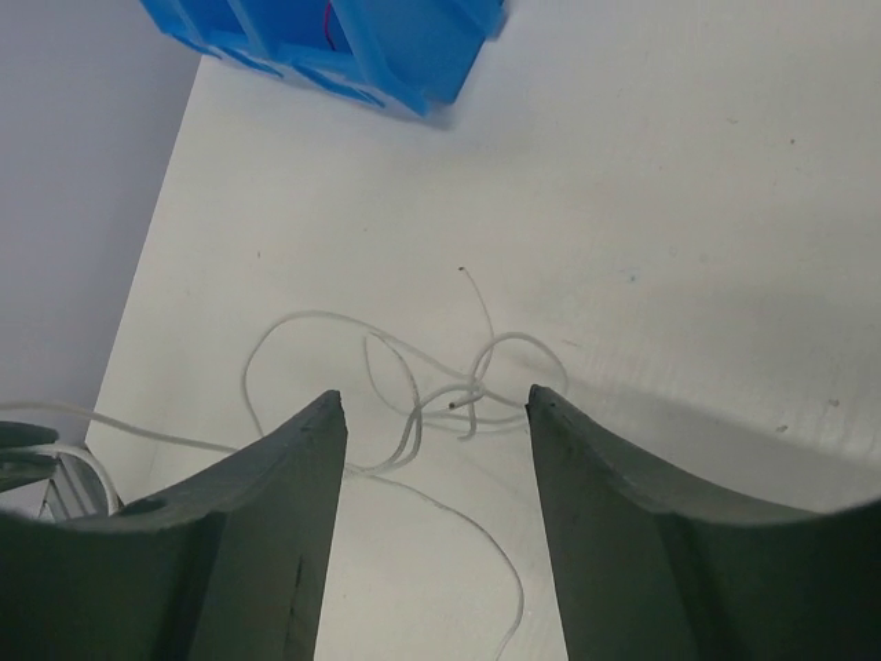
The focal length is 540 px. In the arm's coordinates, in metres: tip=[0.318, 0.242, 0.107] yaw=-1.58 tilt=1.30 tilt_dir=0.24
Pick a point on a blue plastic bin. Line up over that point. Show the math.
Blue plastic bin: pixel (372, 51)
Going straight down, the gripper lands at: (595, 436)
Offset right in the image ≈ -0.061 m
Offset up in the image ≈ 0.181 m
Image right, in the arm's axes = (cos(yaw), sin(yaw)) = (cos(-1.58), sin(-1.58)) = (-0.009, -1.000)
Image up, in the arm's axes = (-sin(yaw), cos(yaw)) = (1.000, -0.009)
Move = offset right × image right + offset up × image up = -0.061 × (-0.009, -1.000) + 0.181 × (1.000, -0.009) = (0.182, 0.059) m
Target = tip + move = (0.318, 0.242) + (0.182, 0.059) = (0.500, 0.301) m
Distance to move = √(0.182² + 0.059²) = 0.191 m
Lined up already (within 0.02 m)? 0.191 ≥ 0.02, so no
